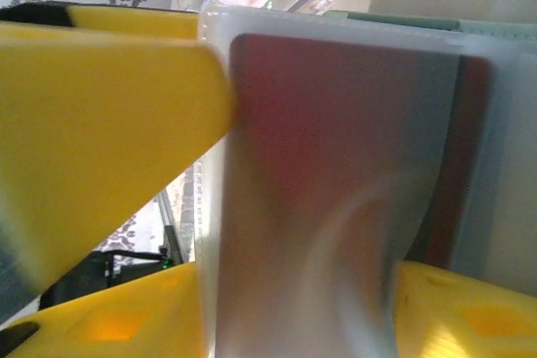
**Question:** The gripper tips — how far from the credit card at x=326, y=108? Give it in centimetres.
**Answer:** 4 cm

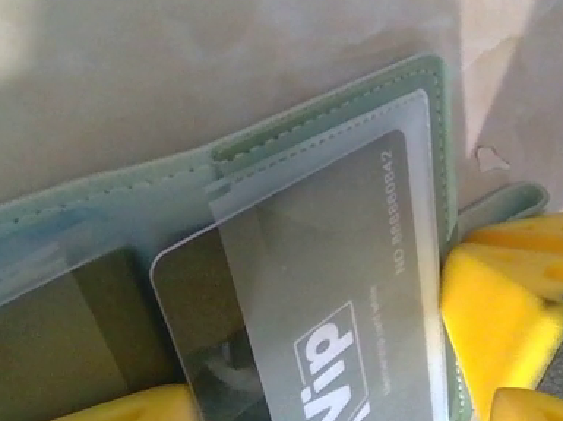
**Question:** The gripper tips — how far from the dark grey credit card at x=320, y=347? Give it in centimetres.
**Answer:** 2 cm

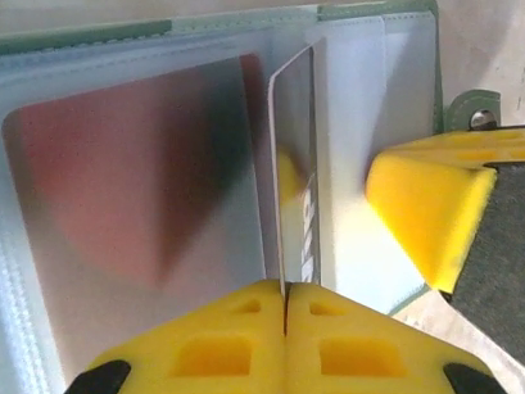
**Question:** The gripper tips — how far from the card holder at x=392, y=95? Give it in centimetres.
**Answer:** 8 cm

